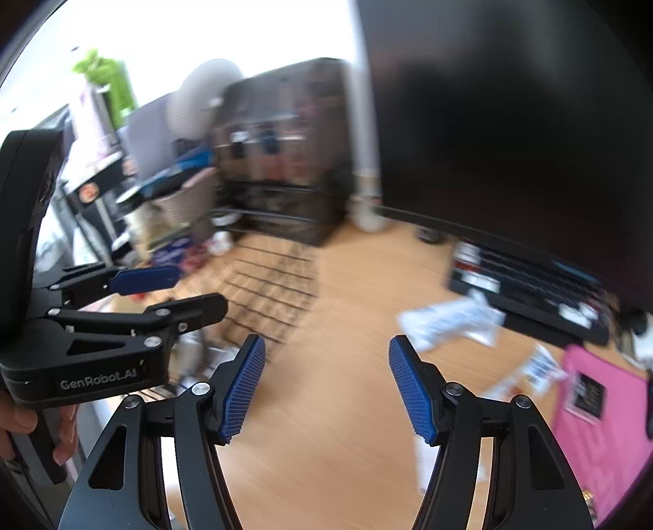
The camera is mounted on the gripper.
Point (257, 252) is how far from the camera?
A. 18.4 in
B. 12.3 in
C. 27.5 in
A
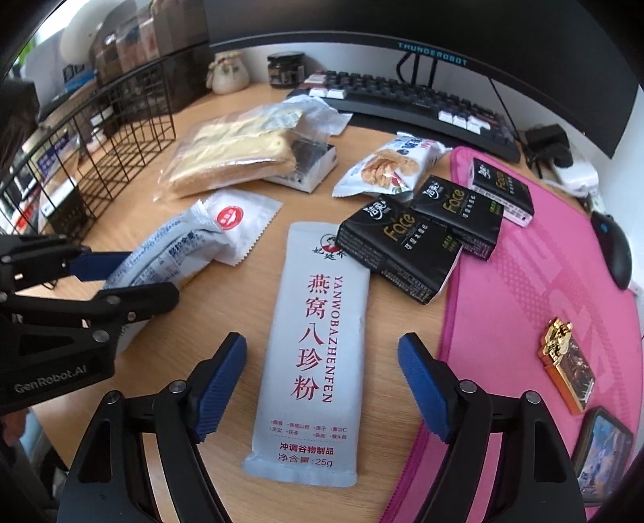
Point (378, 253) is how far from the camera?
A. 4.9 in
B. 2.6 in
A
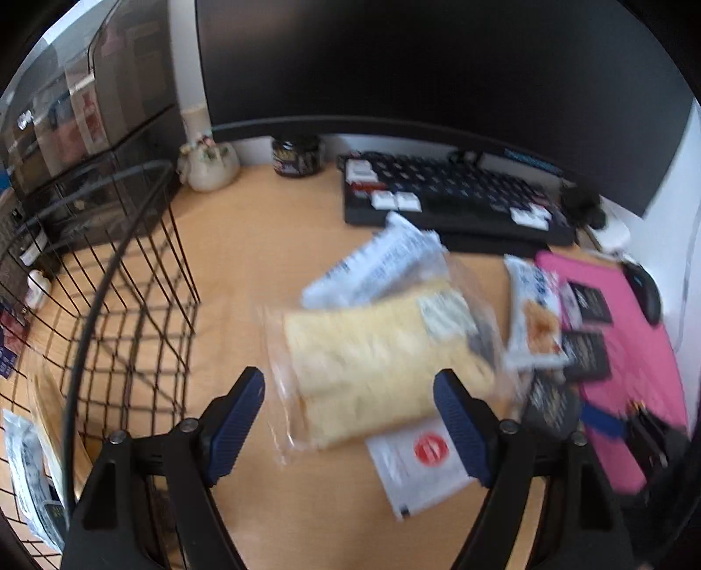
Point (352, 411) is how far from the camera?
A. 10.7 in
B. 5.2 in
B
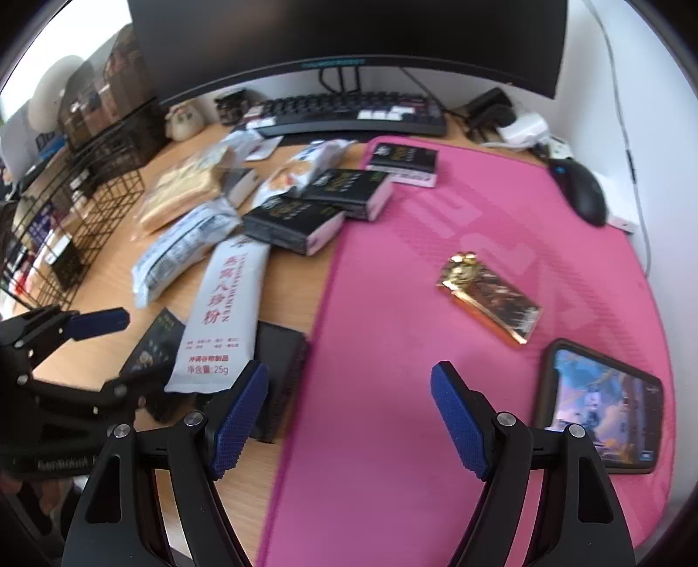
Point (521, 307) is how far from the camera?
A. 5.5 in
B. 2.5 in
A
